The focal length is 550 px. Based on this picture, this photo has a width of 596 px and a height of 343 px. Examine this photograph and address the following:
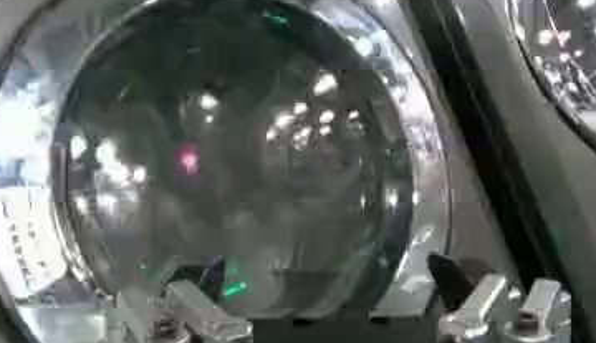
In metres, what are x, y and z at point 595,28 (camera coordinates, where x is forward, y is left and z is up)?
(1.057, -0.591, 0.282)

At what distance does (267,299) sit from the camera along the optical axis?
2.237 ft

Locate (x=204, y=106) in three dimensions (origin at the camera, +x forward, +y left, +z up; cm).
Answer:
(68.7, 11.8, 8.2)

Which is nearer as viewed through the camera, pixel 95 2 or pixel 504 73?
pixel 95 2

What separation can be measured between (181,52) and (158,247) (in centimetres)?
24.0

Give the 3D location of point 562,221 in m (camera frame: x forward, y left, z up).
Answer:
(0.838, -0.406, -0.076)

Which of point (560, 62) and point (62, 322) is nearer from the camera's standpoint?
point (62, 322)

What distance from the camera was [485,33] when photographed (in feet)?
2.819

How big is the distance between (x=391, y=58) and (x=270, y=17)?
16.9cm

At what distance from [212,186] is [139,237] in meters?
0.107

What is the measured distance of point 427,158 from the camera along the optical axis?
28.32 inches

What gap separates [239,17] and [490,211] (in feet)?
1.522

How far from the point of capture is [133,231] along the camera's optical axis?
0.649 m

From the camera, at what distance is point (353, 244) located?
711 millimetres

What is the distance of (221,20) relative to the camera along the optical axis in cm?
67.8

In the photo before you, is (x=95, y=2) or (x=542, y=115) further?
(x=542, y=115)

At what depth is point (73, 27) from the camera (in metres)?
0.603

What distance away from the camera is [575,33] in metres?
1.033

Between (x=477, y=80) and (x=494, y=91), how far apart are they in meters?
0.032

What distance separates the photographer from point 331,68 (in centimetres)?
71.9
